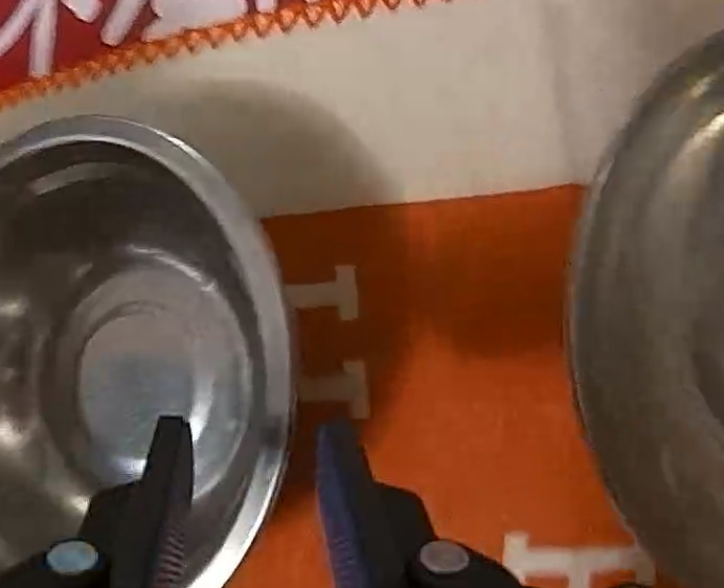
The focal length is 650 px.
(1) Which is farther from the spot the photo was taken from, point (273, 18) or point (439, 316)?
Solution: Of point (273, 18) and point (439, 316), the camera is farther from point (273, 18).
(2) quick q: point (499, 284) farther from cam than point (430, 587)? (yes/no)
Solution: yes
(3) Does point (330, 51) lie farther from the camera than point (469, 483)? (yes/no)
Solution: yes
(4) How far off is point (453, 160) from whoever took this picture? In cm, please. Round it.
Solution: In this image, the depth of point (453, 160) is roughly 19cm.
